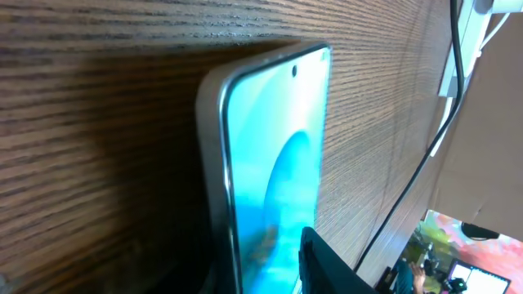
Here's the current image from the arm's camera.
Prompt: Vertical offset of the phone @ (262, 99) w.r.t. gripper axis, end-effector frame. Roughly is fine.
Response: up by 5cm

